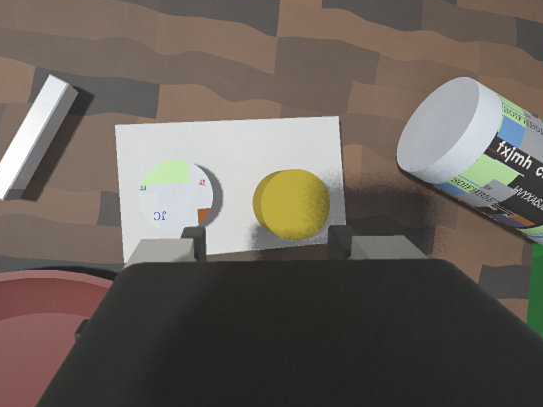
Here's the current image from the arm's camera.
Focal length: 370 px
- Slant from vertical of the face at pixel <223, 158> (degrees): 90
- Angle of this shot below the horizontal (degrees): 76
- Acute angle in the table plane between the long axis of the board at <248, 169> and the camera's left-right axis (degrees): 4
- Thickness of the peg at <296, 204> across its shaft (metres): 0.037
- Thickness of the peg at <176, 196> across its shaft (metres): 0.037
